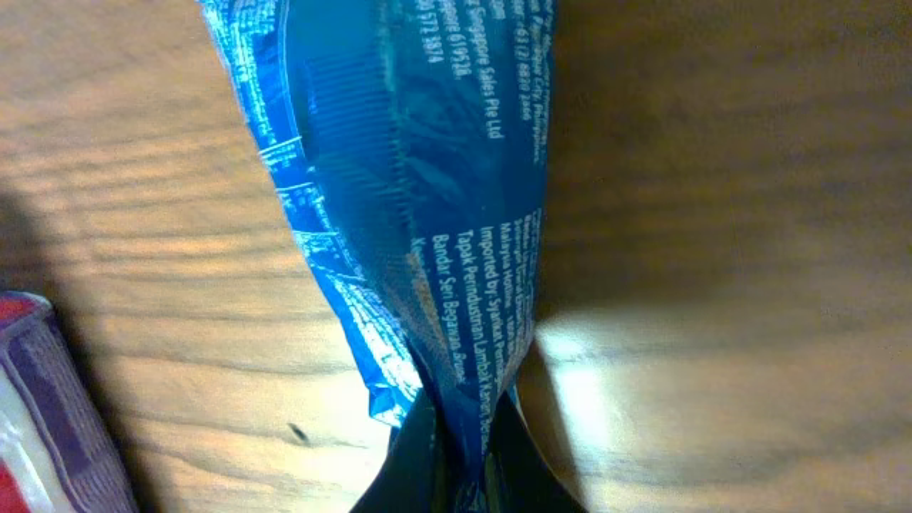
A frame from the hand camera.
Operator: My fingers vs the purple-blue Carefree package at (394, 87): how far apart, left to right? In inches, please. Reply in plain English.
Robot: I'd say 0.3 inches to the left.
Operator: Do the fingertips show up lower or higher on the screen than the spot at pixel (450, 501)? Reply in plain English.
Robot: In the camera image, the fingertips appear higher than the spot at pixel (450, 501).
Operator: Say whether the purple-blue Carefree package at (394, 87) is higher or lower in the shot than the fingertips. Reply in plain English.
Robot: In the shot, the purple-blue Carefree package at (394, 87) appears higher than the fingertips.
